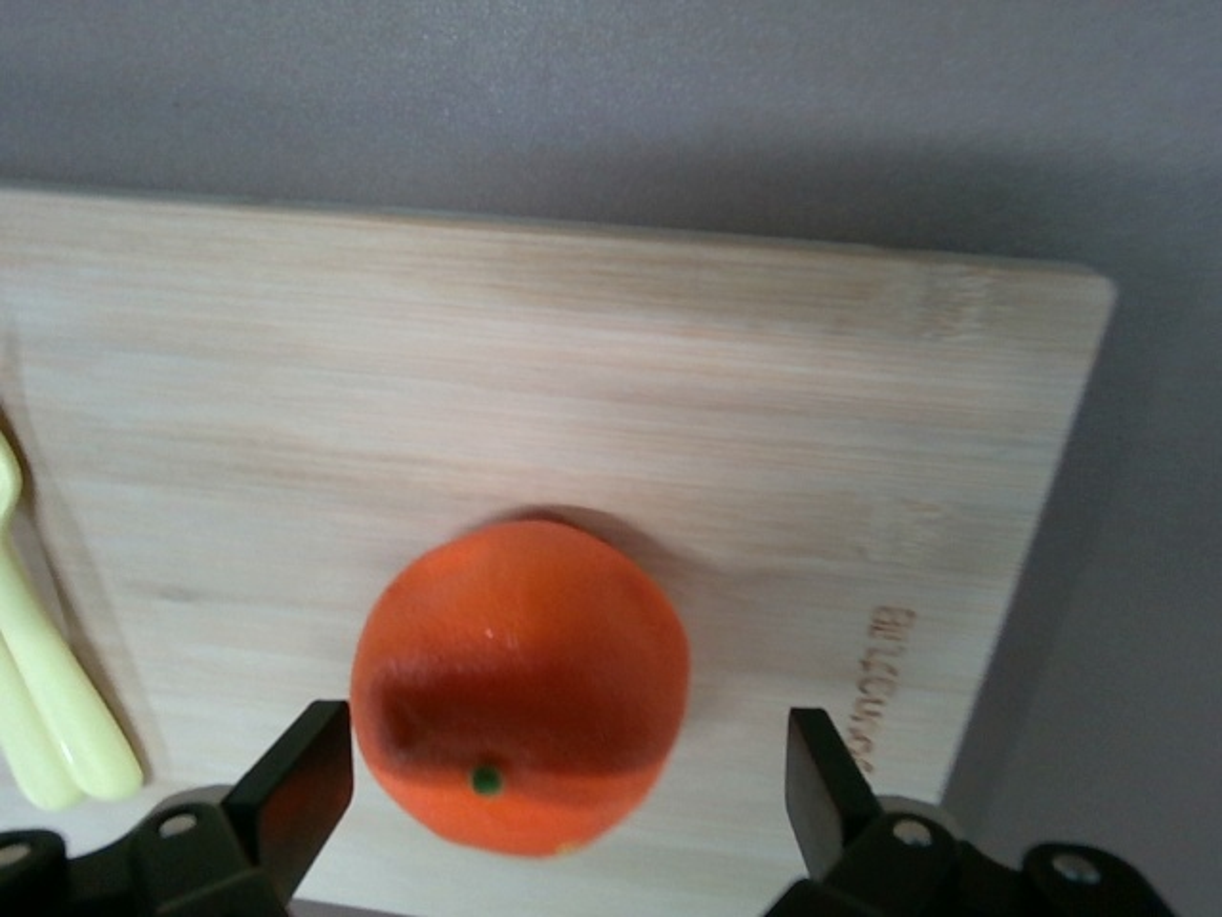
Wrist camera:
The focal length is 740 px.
Out of the board near (573, 381) and the orange near (518, 682), which one is the farther away? Answer: The board.
To grasp the orange near (518, 682), what opening width is needed? Answer: 7.4 centimeters.
how far is it the board near (573, 381) to the orange near (518, 682) Answer: 6.7 centimeters.
